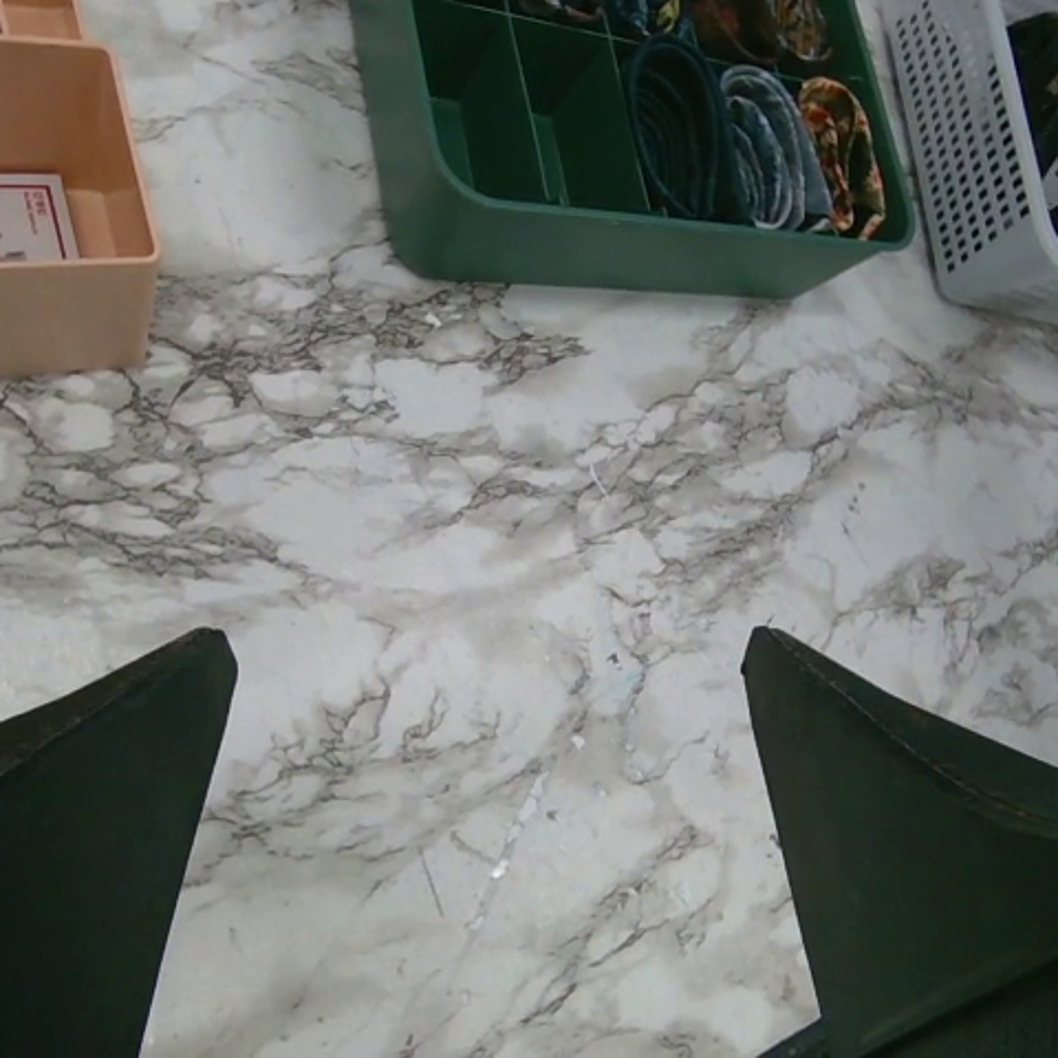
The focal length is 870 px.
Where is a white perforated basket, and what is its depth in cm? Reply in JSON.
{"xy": [1001, 258], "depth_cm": 57.5}
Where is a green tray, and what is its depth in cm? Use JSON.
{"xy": [499, 115], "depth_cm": 43.5}
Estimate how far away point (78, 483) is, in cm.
34.9
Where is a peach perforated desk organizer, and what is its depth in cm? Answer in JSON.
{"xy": [18, 98], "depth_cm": 31.3}
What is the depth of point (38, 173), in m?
0.354
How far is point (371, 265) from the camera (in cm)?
43.1
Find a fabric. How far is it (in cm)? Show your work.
Location: (836, 120)
Endpoints: (824, 77), (868, 237)
Apparent size = sqrt((868 - 824)**2 + (237 - 77)**2) = 166 px
True size ~ 10.1 cm
Depth = focal length * true size / apparent size = 870 * 10.1 / 166 = 52.9 cm
